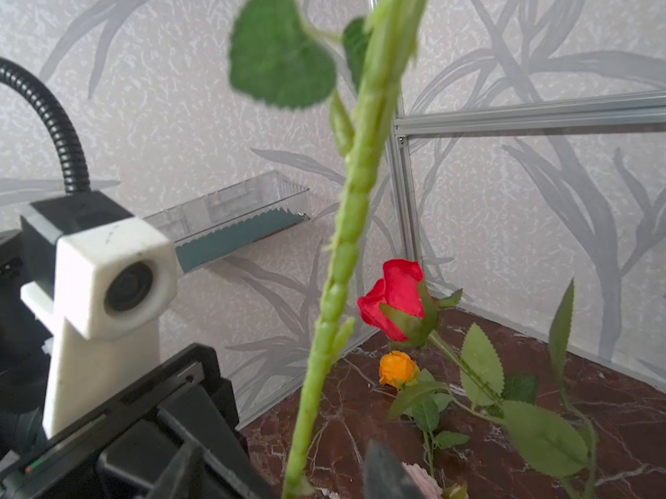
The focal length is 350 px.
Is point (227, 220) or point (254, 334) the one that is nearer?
point (227, 220)

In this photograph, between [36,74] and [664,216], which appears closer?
[36,74]

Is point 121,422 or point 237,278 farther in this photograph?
point 237,278

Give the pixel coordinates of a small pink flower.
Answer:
(425, 482)

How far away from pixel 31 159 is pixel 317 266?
0.555 m

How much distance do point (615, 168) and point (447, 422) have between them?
430 mm

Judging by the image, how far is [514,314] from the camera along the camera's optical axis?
31.67 inches

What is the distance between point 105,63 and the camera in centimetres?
49.2

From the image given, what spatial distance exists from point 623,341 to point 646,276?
121mm

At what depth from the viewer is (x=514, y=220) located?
0.722m

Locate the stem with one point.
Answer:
(335, 275)

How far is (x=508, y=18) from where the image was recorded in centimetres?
59.6

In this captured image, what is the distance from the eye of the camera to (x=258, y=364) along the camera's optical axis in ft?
2.517

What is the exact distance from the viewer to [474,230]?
79.6 centimetres

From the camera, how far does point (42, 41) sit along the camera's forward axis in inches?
17.45

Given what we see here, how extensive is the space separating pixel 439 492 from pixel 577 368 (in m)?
0.336

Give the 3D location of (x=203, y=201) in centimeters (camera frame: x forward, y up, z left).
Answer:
(61.8, 8.1, 23.9)

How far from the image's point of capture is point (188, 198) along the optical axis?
1.990 ft

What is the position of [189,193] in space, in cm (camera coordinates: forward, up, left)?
(60.6, 9.4, 26.0)
